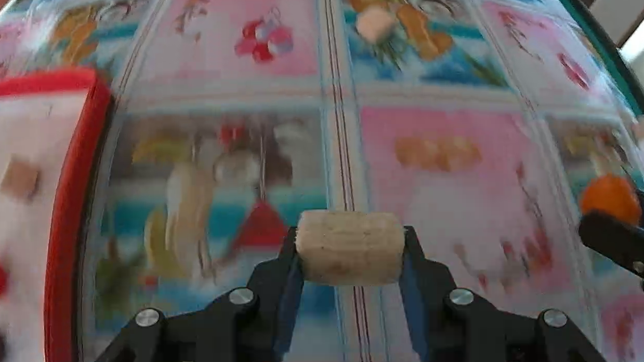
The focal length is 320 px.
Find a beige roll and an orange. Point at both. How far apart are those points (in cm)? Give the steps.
Beige roll: at (341, 246), depth ≈ 9.7 cm
Orange: at (609, 193), depth ≈ 11.0 cm
Offset in the image plane ≈ 12.2 cm
Depth offset = 11.0 − 9.7 = 1.3 cm
Straight-line distance = √(offset in the image plane² + depth offset²) = √(12.2² + 1.3²) = 12.3 cm
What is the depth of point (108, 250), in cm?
12.0
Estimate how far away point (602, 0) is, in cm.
101.2
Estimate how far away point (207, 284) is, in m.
0.12
